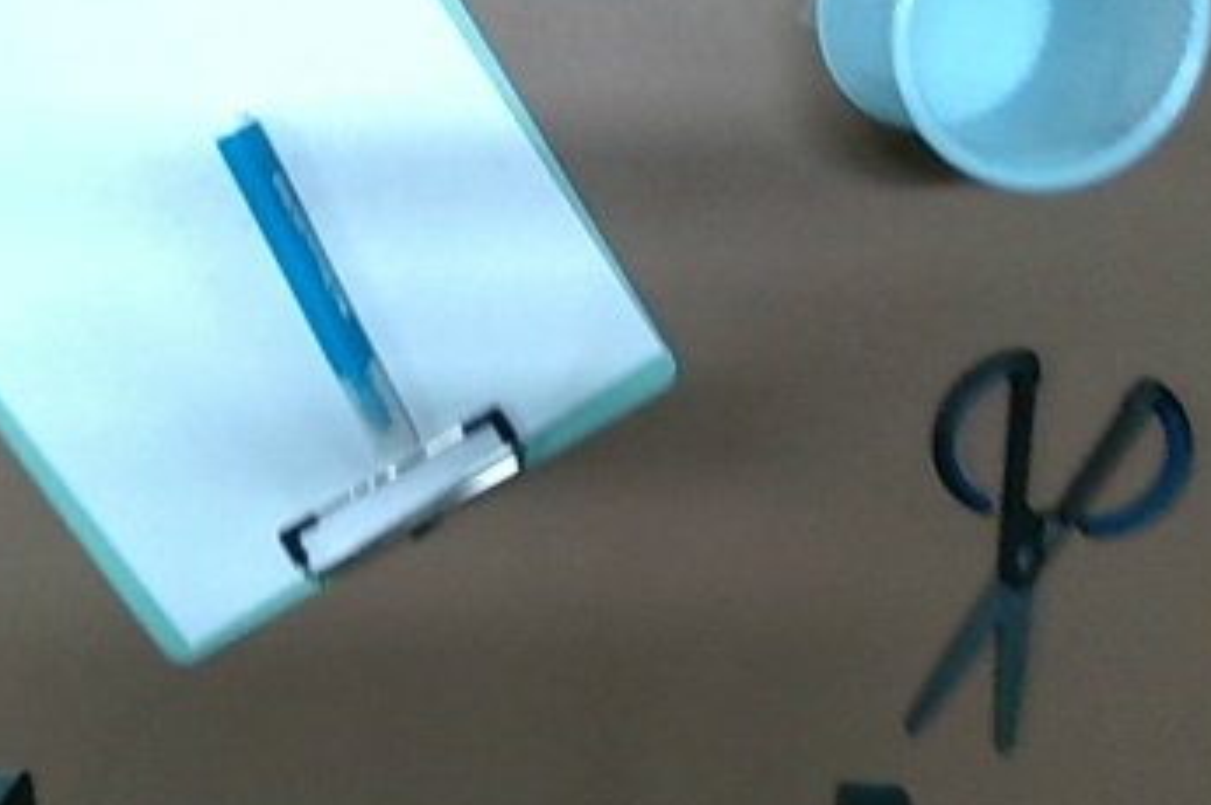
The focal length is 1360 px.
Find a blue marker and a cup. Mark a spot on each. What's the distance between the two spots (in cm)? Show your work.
Blue marker: at (253, 162), depth ≈ 45.6 cm
Cup: at (1013, 19), depth ≈ 46.2 cm
Offset in the image plane ≈ 26.3 cm
Depth offset = 46.2 − 45.6 = 0.6 cm
Distance = √(offset in the image plane² + depth offset²) = √(26.3² + 0.6²) = 26.3 cm
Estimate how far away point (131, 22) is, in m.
0.456
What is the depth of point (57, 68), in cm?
45.9
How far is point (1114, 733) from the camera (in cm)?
53.9
